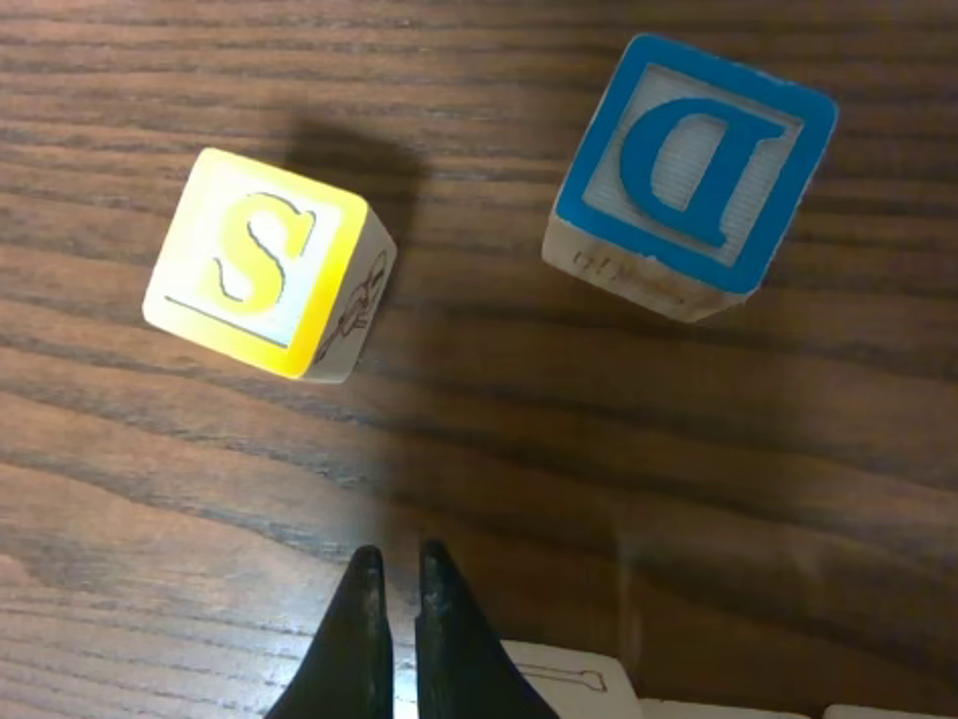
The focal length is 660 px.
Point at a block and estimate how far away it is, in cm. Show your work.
Location: (705, 140)
Opposite edges: (585, 136), (788, 224)
Span in the image = sqrt((788 - 585)**2 + (224 - 136)**2) = 221 px
Real span ~ 3.0 cm
Distance from the camera = focal length * real span / span in the image = 660 * 3.0 / 221 = 9.0 cm
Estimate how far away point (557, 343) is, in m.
0.123
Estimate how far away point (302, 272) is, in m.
0.101
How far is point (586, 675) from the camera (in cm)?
11.1
